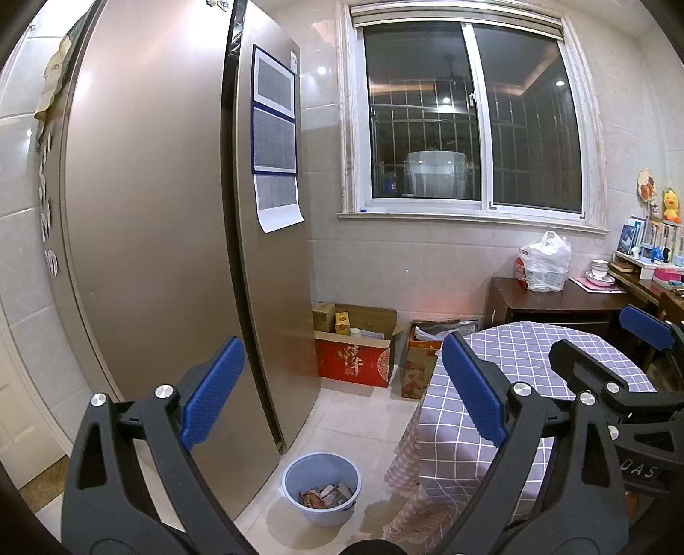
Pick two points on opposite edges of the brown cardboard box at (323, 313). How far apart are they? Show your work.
Real span: about 16.5 cm
Opposite edges: (322, 331), (324, 302)
Apparent span = sqrt((324 - 322)^2 + (331 - 302)^2) = 29 px
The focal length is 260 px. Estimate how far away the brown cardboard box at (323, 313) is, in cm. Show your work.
Depth = focal length * real span / apparent span = 260 * 16.5 / 29 = 147.9 cm
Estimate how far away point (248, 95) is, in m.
0.614
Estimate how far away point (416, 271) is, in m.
1.370
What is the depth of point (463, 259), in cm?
127.0
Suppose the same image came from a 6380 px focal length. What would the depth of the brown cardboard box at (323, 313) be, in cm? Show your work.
Depth = focal length * real span / apparent span = 6380 * 16.5 / 29 = 3630.0 cm
